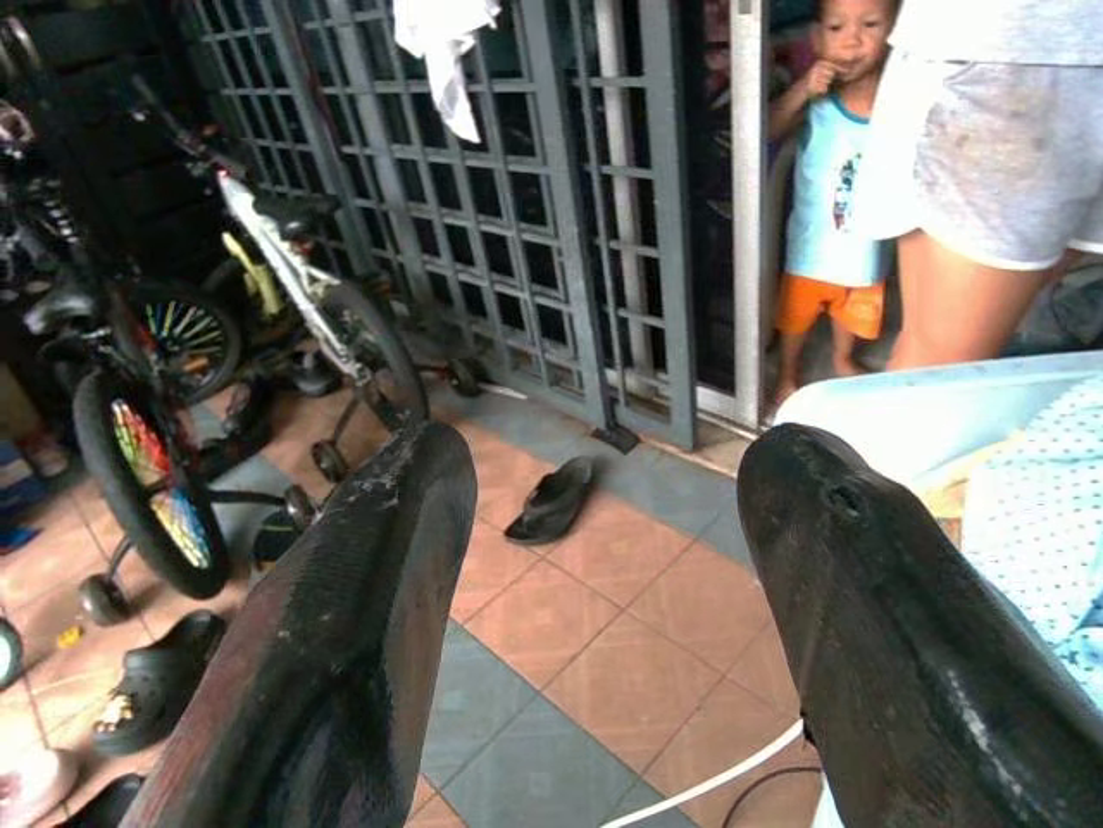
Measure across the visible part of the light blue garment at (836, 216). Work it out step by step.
Actual size ≈ 30.5 cm
Edge pixels: (836, 95), (836, 283)
Size in pixels = 283 - 95 = 188 px
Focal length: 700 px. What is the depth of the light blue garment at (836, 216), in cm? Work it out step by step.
Depth = focal length · actual size / size in pixels = 700 · 30.5 / 188 = 113.6 cm
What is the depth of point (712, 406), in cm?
133.3
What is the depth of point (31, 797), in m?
0.964
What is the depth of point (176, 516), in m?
1.193
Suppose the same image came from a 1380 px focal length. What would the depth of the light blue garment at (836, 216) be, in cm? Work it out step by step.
Depth = focal length · actual size / size in pixels = 1380 · 30.5 / 188 = 223.9 cm
